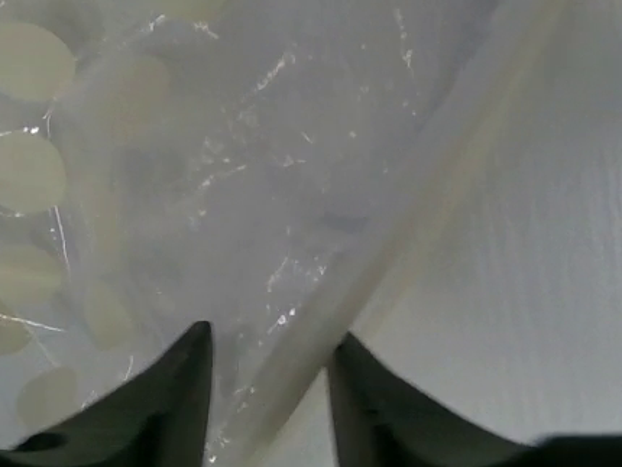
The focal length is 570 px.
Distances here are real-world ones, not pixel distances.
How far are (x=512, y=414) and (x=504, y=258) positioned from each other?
5.8cm

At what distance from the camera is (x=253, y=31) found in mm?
169

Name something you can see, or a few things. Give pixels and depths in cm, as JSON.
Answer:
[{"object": "dotted bag", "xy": [32, 133], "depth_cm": 21.6}]

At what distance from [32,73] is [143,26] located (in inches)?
2.09

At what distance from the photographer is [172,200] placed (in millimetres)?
205

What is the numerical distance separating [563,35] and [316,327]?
0.115 metres

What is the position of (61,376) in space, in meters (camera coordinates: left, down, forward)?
(0.125, 0.071, 0.270)

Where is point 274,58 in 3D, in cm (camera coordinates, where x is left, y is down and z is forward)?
(1.1, -5.2, 17.1)

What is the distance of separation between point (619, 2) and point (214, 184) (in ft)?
0.414

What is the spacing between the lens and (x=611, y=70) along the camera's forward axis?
0.469 ft

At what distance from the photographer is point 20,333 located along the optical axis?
0.267 metres

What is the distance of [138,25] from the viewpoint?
7.19 inches

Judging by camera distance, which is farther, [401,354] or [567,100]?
[401,354]

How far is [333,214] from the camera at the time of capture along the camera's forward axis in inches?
7.22

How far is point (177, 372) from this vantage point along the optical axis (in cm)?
10.6

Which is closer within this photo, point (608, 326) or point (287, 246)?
point (608, 326)

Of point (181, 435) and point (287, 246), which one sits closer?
point (181, 435)

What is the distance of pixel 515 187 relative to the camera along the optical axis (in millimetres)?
161
